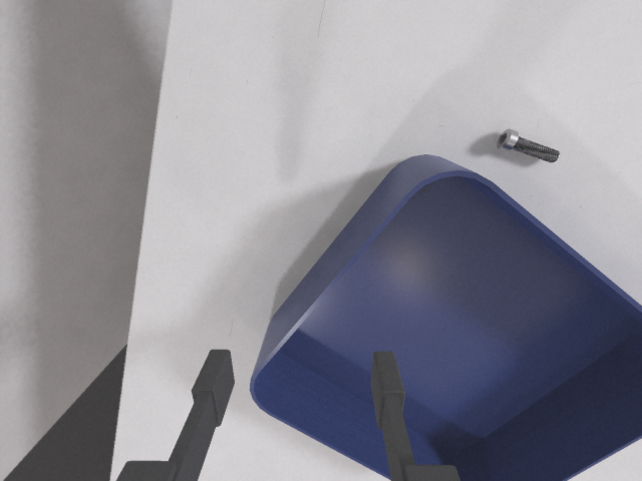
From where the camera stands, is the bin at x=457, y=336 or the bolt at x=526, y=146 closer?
The nearer one is the bolt.
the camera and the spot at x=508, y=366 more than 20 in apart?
no
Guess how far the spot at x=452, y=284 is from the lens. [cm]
About 23.4 cm.
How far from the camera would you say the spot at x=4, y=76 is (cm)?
The depth is 36.1 cm.
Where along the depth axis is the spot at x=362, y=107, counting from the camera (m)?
I'd estimate 0.194 m.
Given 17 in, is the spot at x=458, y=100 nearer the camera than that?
yes
